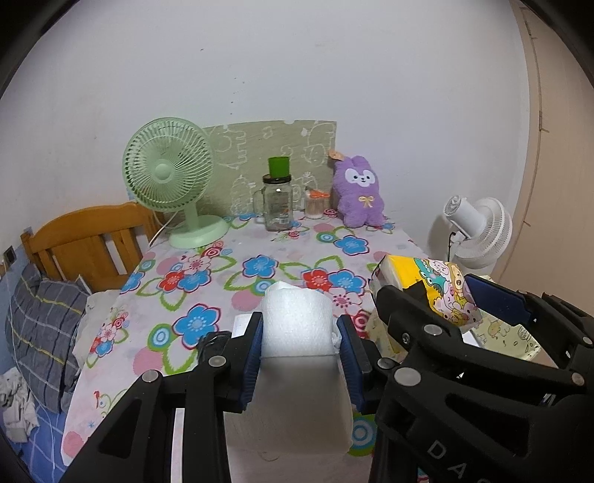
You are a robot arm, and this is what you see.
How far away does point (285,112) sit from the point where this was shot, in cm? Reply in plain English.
Measured from the camera, point (285,112) is 54.5 centimeters away.
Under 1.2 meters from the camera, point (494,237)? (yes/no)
yes
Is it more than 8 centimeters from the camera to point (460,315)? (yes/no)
yes
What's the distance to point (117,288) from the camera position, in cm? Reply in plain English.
Looking through the camera, point (117,288) is about 68.5 centimeters away.
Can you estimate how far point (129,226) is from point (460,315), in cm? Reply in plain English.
The Euclidean distance from point (460,315) to point (129,226) measures 83.8 centimeters.
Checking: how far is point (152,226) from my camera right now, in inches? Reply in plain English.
Point (152,226) appears at a camera distance of 24.2 inches.
